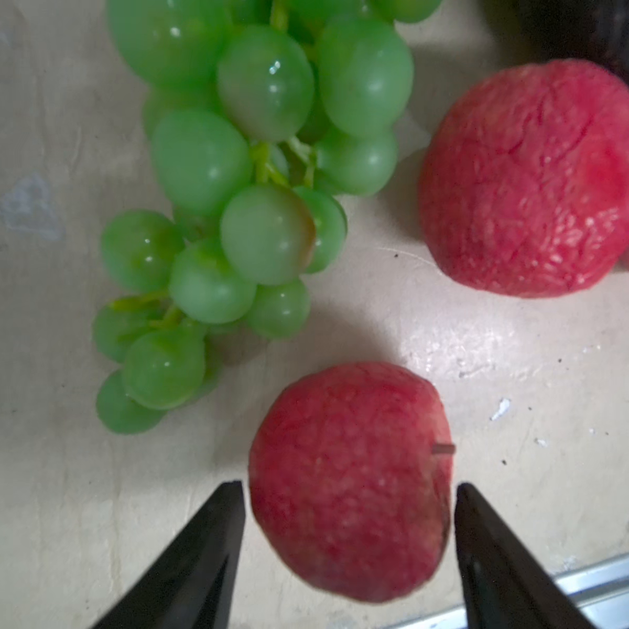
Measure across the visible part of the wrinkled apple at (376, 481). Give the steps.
Physical size ≈ 5.4 cm
Opposite edges: (248, 475), (451, 486)
Apparent size = √((451 − 248)² + (486 − 475)²) = 203 px
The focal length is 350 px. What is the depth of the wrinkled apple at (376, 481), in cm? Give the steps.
Distance = focal length × physical size / apparent size = 350 × 5.4 / 203 = 9.3 cm
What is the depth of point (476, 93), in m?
0.08
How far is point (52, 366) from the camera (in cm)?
11.1
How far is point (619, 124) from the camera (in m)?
0.07
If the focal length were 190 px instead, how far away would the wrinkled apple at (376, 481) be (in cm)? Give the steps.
Distance = focal length × physical size / apparent size = 190 × 5.4 / 203 = 5.1 cm
